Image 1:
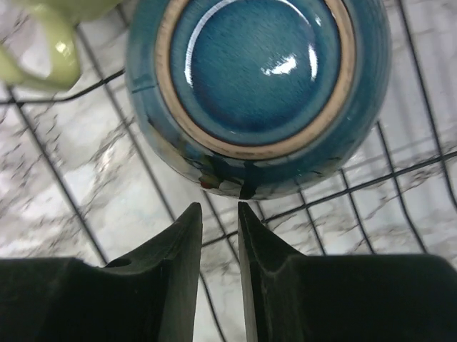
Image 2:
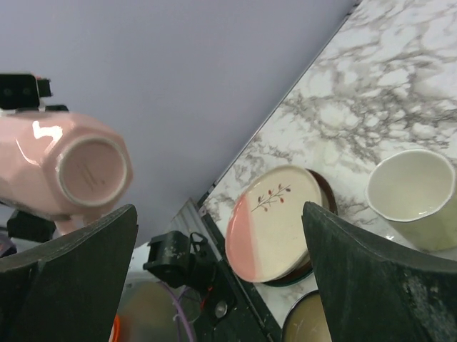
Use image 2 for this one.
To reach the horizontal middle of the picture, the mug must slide left.
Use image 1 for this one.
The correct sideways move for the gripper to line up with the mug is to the left.
